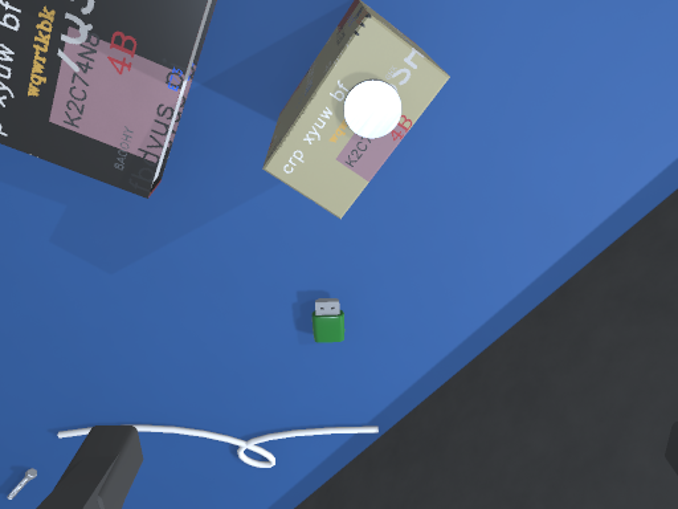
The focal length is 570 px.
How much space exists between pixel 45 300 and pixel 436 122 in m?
0.243

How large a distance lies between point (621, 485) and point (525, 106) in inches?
19.25

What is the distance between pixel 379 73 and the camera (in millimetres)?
194

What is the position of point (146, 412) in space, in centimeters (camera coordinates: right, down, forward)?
(-12.6, 10.4, 37.4)

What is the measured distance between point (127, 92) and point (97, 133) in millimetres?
25

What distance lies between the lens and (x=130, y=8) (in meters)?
0.239

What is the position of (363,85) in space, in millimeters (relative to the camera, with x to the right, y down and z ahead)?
(8, -57, 194)

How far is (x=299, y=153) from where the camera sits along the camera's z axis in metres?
0.206

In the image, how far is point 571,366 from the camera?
0.752 meters

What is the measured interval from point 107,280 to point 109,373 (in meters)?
0.068

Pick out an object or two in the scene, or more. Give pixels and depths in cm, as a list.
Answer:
- plug [327, 321]: 33.3 cm
- box [321, 123]: 20.2 cm
- bolt [28, 476]: 39.0 cm
- coin [372, 109]: 19.8 cm

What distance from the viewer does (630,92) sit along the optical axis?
0.930 ft

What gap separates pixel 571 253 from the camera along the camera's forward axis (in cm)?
32.5

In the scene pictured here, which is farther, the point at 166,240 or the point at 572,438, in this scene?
the point at 572,438

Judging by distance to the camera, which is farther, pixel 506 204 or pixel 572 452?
pixel 572 452

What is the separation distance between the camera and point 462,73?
278 mm

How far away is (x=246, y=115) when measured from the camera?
286mm
